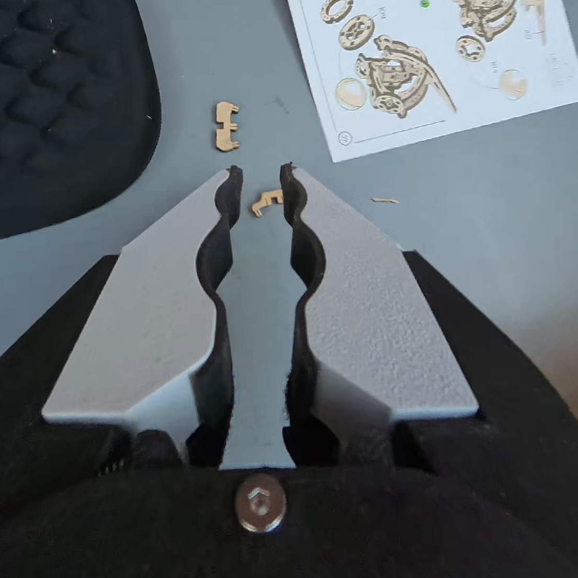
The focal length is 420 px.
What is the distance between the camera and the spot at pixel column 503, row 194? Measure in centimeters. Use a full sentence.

The camera is separated from the spot at pixel column 503, row 194 by 19.9 cm.

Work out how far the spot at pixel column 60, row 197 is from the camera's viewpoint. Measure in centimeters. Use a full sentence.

Seen from the camera, the spot at pixel column 60, row 197 lies at a depth of 14.6 cm.

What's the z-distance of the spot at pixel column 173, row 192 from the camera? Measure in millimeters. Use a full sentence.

The camera is separated from the spot at pixel column 173, row 192 by 167 mm.

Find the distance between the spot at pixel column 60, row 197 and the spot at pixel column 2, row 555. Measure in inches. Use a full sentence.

A straight line from the spot at pixel column 60, row 197 to the spot at pixel column 2, row 555 would be 4.9 in long.

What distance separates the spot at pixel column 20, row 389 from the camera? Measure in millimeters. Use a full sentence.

The z-distance from the camera to the spot at pixel column 20, row 389 is 69 mm.

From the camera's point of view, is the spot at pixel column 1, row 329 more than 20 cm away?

no

